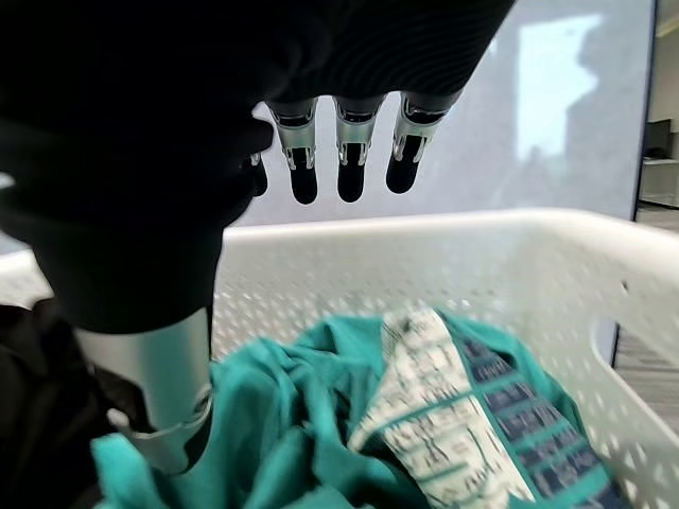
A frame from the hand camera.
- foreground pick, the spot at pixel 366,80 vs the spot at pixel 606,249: the spot at pixel 366,80
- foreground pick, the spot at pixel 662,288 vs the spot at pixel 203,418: the spot at pixel 203,418
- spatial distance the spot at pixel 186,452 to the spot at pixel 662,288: 21.3 cm
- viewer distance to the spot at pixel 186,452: 7.8 cm
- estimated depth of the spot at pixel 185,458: 7.9 cm
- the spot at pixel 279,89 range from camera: 6.4 cm
